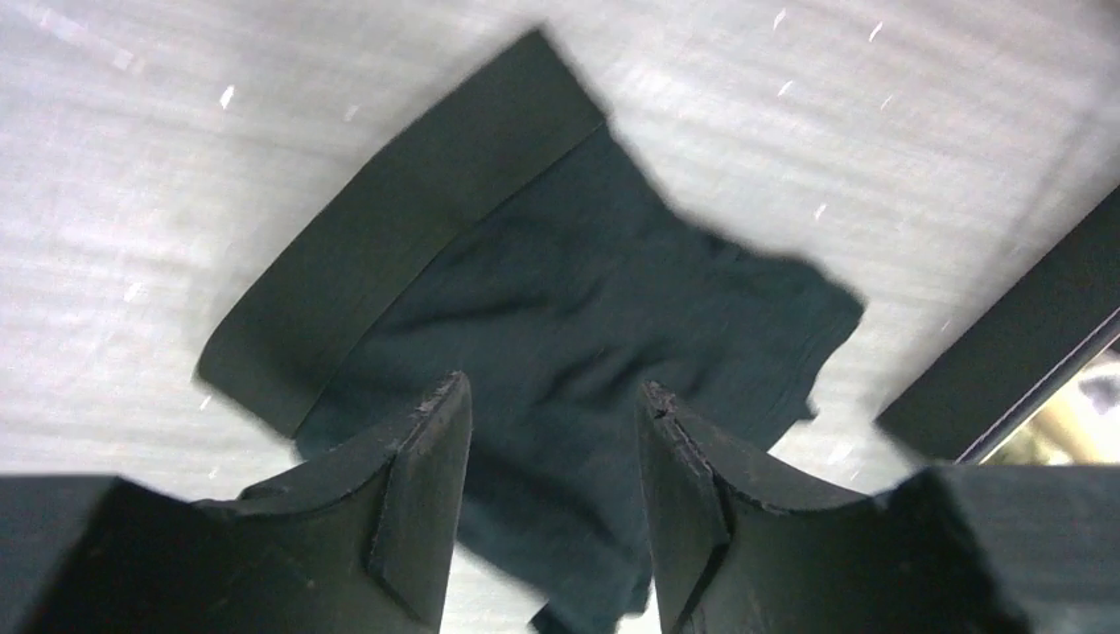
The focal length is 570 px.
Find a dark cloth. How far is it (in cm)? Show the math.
Location: (585, 297)
Opposite edges: (463, 543), (696, 229)
Apparent span = √((696 - 463)² + (543 - 229)²) = 391 px
True span ≈ 15.9 cm
Distance from the camera = focal length × true span / apparent span = 570 × 15.9 / 391 = 23.2 cm
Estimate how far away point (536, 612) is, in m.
0.281
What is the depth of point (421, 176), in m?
0.188
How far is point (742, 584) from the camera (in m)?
0.062
